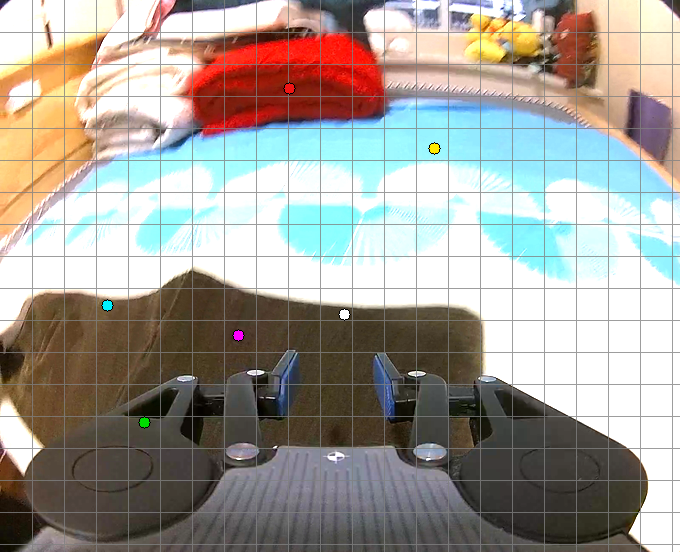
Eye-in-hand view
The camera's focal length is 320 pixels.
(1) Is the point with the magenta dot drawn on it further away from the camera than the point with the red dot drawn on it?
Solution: no
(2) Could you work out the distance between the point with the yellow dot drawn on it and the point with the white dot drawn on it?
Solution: 519 mm
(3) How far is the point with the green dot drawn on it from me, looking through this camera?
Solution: 60 mm
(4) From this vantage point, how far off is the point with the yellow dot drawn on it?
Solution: 627 mm
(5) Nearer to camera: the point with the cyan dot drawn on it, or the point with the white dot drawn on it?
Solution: the point with the white dot drawn on it
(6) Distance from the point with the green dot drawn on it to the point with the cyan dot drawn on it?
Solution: 366 mm
